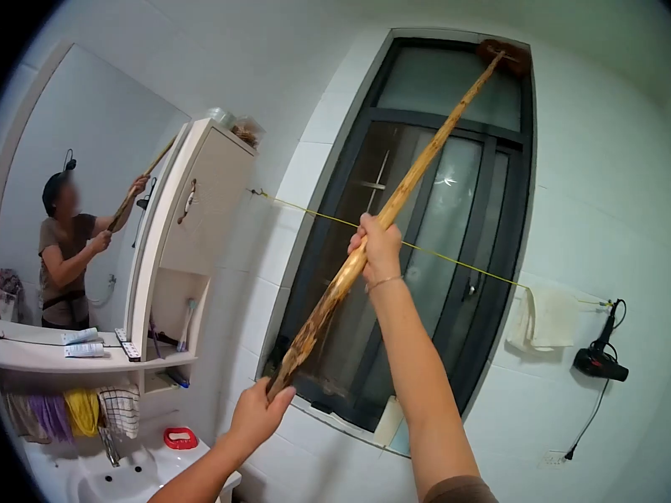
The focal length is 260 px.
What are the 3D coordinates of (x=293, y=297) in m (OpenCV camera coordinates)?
(-0.171, 0.186, 1.030)

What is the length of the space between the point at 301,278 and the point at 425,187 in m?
0.60

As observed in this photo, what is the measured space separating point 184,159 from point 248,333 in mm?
671

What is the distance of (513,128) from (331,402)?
1299 millimetres

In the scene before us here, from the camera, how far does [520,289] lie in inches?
23.51

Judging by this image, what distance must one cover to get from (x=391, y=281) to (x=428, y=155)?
28.7 centimetres

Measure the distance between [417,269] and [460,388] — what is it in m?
0.46

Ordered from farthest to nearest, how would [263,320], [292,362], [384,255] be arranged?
[263,320]
[384,255]
[292,362]

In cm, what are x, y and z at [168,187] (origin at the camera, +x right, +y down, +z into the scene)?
(-45.6, -17.4, 57.6)

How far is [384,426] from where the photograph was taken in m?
0.70

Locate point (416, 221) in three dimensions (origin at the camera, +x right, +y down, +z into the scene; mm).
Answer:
(285, -107, 875)

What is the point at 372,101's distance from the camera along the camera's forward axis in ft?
3.43

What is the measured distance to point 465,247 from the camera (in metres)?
0.81

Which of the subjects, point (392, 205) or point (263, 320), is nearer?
point (392, 205)

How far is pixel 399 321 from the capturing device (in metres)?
0.35

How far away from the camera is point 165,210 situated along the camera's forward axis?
0.56 metres

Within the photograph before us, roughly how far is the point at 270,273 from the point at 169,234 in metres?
0.44

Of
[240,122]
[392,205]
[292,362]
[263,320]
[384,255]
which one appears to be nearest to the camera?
[292,362]

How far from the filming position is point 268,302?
92.4 cm

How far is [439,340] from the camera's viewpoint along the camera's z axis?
78.9cm

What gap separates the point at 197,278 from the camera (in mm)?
703

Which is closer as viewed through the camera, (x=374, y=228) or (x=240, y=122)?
(x=374, y=228)
